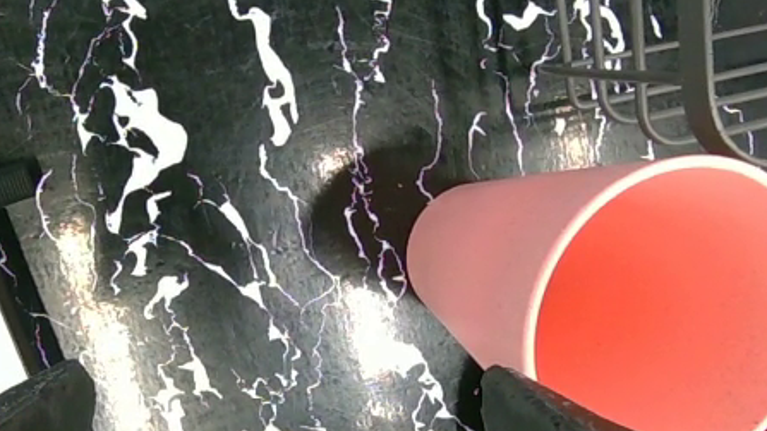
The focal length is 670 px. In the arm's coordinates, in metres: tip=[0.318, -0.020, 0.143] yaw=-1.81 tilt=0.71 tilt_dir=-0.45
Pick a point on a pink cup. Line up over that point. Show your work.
Pink cup: pixel (652, 289)
Where the gripper would land: (237, 286)
Error right in the image ~ 0.132 m
Error up in the image ~ 0.009 m
Image right, in the arm's axes = (cos(yaw), sin(yaw)) = (cos(-1.81), sin(-1.81)) = (-0.237, -0.972)
Image up, in the arm's axes = (-sin(yaw), cos(yaw)) = (0.972, -0.237)
Move = error right * image right + error up * image up = 0.132 * (-0.237, -0.972) + 0.009 * (0.972, -0.237) = (-0.023, -0.130) m
New position = tip + move = (0.318, -0.020) + (-0.023, -0.130) = (0.295, -0.150) m
Distance to move = sqrt((-0.023)**2 + (-0.130)**2) = 0.132 m
Lined up to begin with (within 0.02 m)? 0.132 >= 0.02, so no
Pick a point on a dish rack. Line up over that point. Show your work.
Dish rack: pixel (702, 86)
Where the gripper would land: (237, 286)
Error right in the image ~ 0.111 m
Error up in the image ~ 0.070 m
Image right, in the arm's axes = (cos(yaw), sin(yaw)) = (cos(-1.81), sin(-1.81)) = (-0.237, -0.972)
Image up, in the arm's axes = (-sin(yaw), cos(yaw)) = (0.972, -0.237)
Move = error right * image right + error up * image up = 0.111 * (-0.237, -0.972) + 0.070 * (0.972, -0.237) = (0.042, -0.124) m
New position = tip + move = (0.318, -0.020) + (0.042, -0.124) = (0.360, -0.144) m
Distance to move = sqrt(0.042**2 + (-0.124)**2) = 0.131 m
Lined up to begin with (within 0.02 m)? 0.131 >= 0.02, so no
